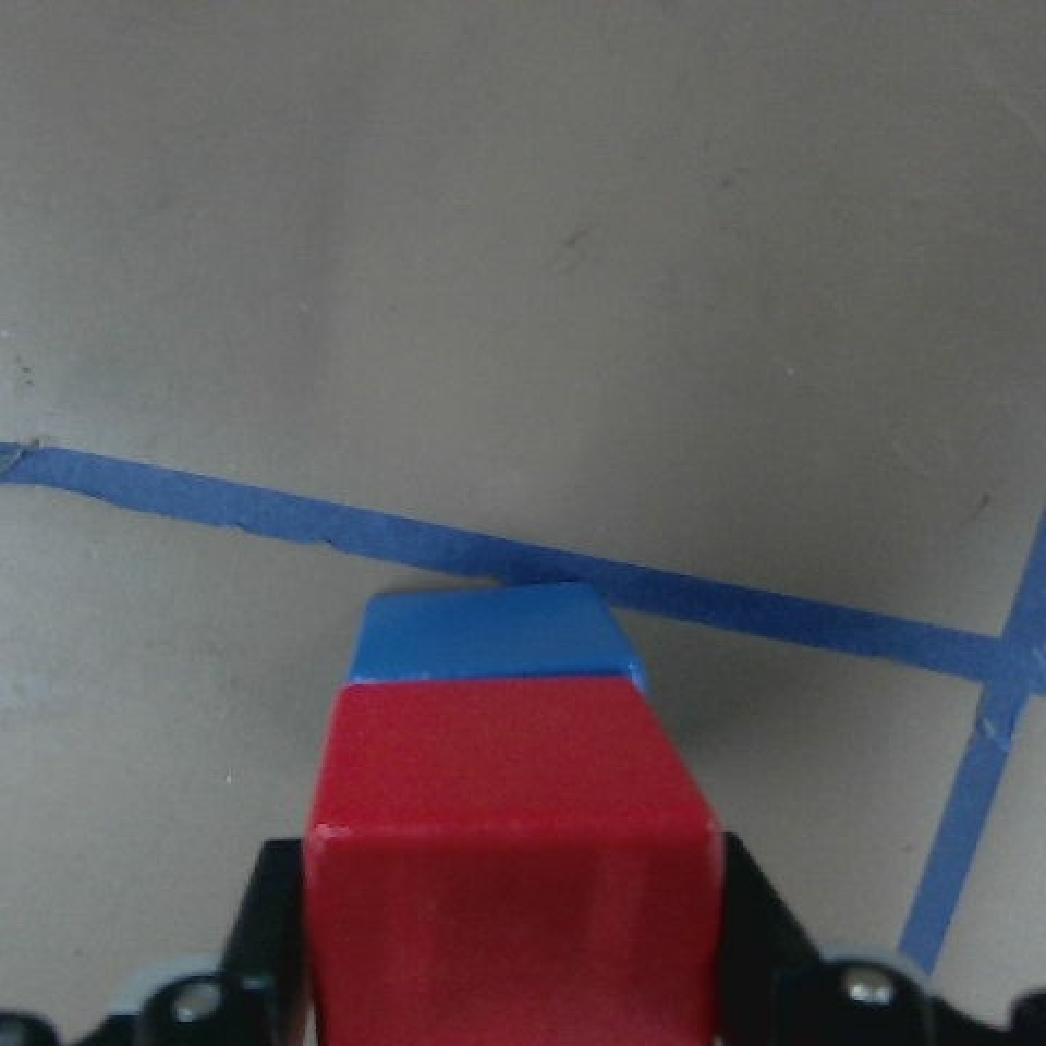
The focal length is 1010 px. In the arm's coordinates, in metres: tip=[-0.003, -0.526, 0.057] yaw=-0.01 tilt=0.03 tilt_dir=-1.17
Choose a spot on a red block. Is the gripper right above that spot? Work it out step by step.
Red block: pixel (517, 844)
Where the gripper would land: (498, 890)
Error right in the image ≈ 0.001 m
Error up in the image ≈ 0.023 m
Image right, in the arm's axes = (cos(yaw), sin(yaw)) = (cos(-0.01), sin(-0.01)) = (1.000, -0.010)
Image up, in the arm's axes = (-sin(yaw), cos(yaw)) = (0.010, 1.000)
Move = error right × image right + error up × image up = 0.001 × (1.000, -0.010) + 0.023 × (0.010, 1.000) = (0.001, 0.023) m
Goal = tip + move = (-0.003, -0.526) + (0.001, 0.023) = (-0.002, -0.503) m
Length of the move = √(0.001² + 0.023²) = 0.023 m
Lined up (within 0.02 m)? 0.023 ≥ 0.02, so no
